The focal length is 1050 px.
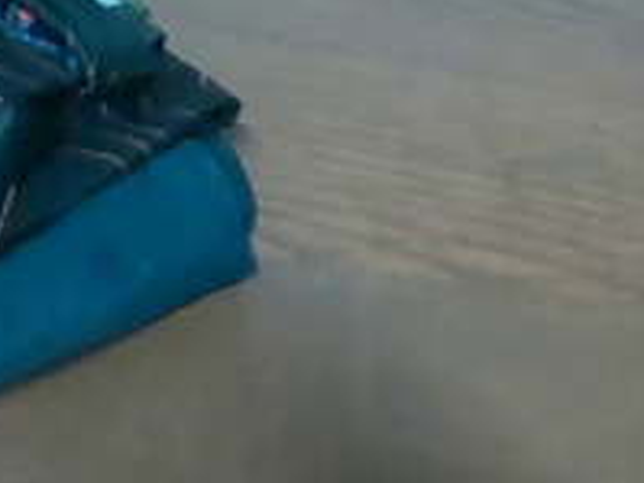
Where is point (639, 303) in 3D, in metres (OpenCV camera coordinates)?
(0.148, 0.029, 0.478)

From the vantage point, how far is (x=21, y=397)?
0.45 meters

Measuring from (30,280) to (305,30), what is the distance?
23.5 centimetres

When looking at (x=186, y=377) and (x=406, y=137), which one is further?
(x=406, y=137)

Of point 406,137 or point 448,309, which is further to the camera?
point 406,137

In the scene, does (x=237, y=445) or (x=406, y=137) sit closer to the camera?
(x=237, y=445)

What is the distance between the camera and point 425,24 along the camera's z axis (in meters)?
0.60

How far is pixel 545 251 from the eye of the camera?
1.634 feet

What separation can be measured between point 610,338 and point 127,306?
0.20 meters

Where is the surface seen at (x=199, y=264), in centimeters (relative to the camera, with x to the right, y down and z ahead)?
(-4.7, 1.0, 45.5)

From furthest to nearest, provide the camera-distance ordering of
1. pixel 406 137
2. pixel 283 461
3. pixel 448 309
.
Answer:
pixel 406 137 > pixel 448 309 > pixel 283 461

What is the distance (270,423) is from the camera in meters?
0.44

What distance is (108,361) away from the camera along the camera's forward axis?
1.496 feet

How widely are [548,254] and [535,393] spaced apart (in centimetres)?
8.0

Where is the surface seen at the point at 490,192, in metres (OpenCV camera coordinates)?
(0.083, -0.024, 0.521)

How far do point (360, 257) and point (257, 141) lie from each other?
86 mm

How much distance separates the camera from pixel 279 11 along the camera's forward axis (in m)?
0.60

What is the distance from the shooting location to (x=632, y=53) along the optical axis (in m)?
0.59

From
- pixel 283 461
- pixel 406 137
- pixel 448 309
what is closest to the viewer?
pixel 283 461

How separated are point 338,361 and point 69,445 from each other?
0.349ft

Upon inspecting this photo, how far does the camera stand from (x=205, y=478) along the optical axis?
1.383 feet

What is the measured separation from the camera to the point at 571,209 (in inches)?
20.31

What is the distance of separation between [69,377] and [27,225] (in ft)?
0.21
